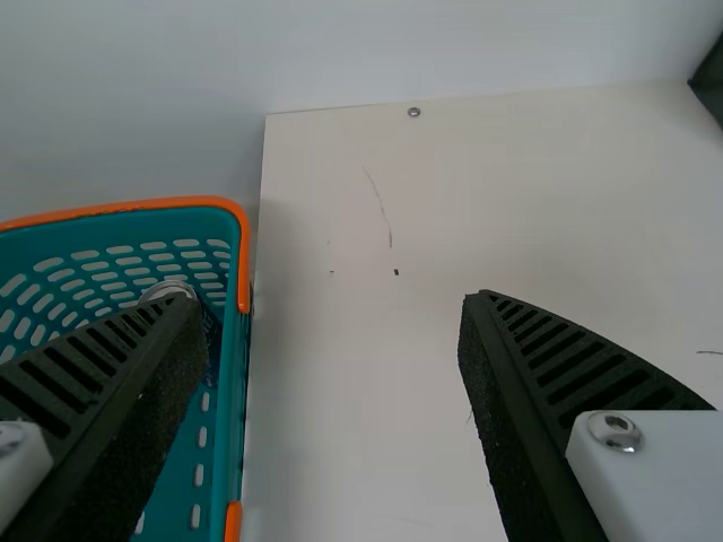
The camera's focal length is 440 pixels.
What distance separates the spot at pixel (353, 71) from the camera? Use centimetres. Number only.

46.5

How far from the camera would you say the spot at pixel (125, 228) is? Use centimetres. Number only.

41.0

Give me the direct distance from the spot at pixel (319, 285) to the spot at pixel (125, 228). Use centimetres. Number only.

19.1

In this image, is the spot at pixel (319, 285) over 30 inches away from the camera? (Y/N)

N

